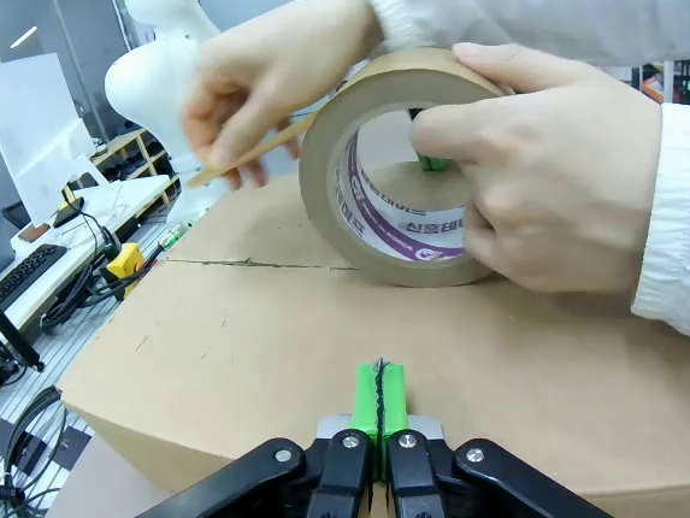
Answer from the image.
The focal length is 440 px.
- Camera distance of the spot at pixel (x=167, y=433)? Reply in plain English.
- The depth of the spot at pixel (x=167, y=433) is 174 millimetres.
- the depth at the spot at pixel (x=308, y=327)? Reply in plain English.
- The camera's distance to the spot at pixel (x=308, y=327) comes out to 209 millimetres.
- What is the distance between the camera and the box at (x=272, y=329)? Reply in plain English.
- From the viewpoint of this photo, the box at (x=272, y=329) is 214 millimetres away.
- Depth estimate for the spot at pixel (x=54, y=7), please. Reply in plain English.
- Seen from the camera, the spot at pixel (x=54, y=7) lies at a depth of 2219 millimetres.
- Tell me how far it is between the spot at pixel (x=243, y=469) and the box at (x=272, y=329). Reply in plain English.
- The Euclidean distance from the spot at pixel (x=243, y=469) to the box at (x=272, y=329) measures 122 millimetres.
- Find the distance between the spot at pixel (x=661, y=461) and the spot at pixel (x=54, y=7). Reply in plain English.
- From the spot at pixel (x=661, y=461) to the spot at pixel (x=54, y=7) it is 3554 millimetres.
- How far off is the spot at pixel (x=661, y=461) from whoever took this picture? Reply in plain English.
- The camera's distance to the spot at pixel (x=661, y=461) comes out to 107 millimetres.
